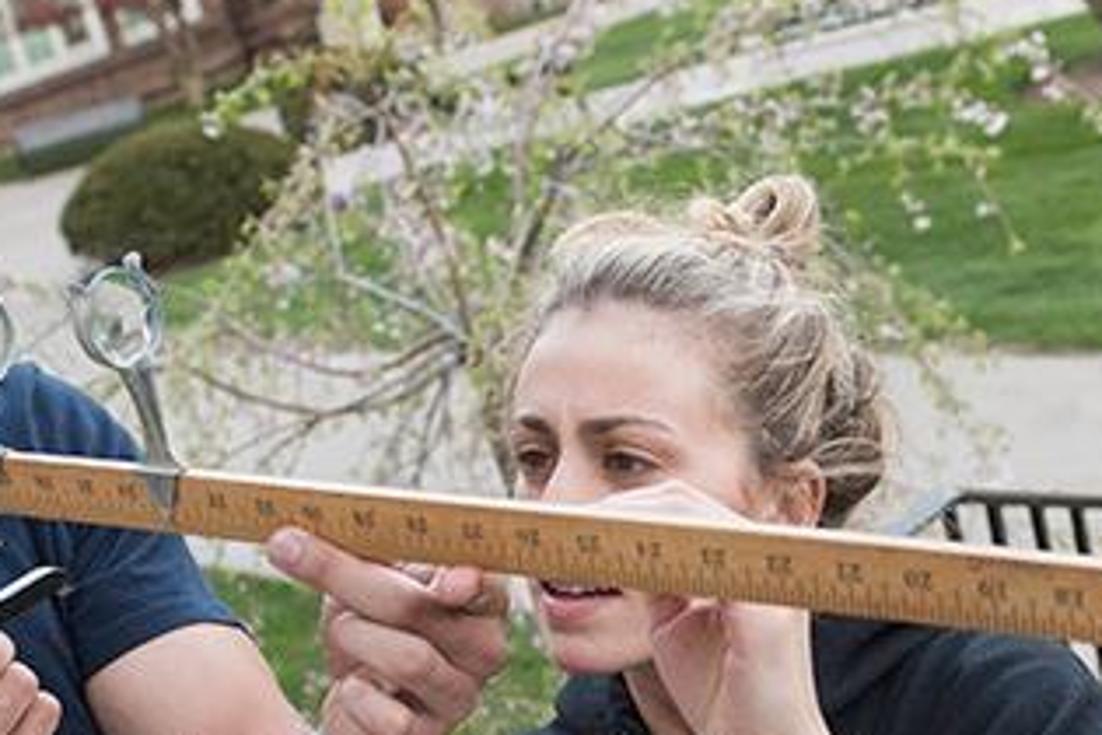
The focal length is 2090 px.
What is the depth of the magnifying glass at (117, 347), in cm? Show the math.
Edge pixels: (127, 253), (153, 467)
Physical span ~ 19.8 cm
Span in the image = sqrt((153 - 127)**2 + (467 - 253)**2) = 216 px
Depth = focal length * physical span / span in the image = 2090 * 19.8 / 216 = 191.6 cm
